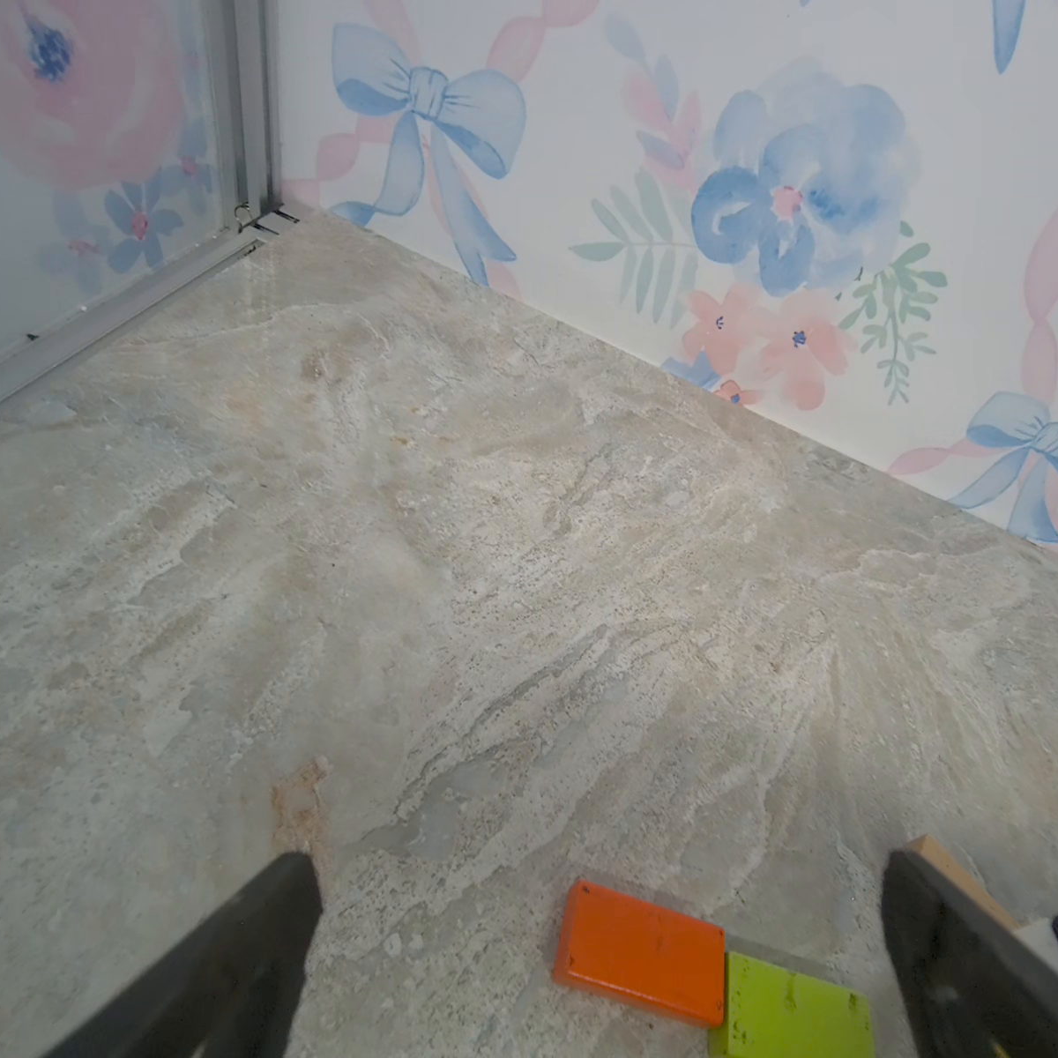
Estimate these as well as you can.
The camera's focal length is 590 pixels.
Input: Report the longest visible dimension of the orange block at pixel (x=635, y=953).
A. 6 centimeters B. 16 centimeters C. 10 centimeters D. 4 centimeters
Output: A
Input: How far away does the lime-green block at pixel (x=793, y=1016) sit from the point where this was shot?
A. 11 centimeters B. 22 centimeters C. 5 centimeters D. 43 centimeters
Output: B
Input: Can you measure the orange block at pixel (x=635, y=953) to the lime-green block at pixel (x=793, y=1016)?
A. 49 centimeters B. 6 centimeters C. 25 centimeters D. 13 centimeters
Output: B
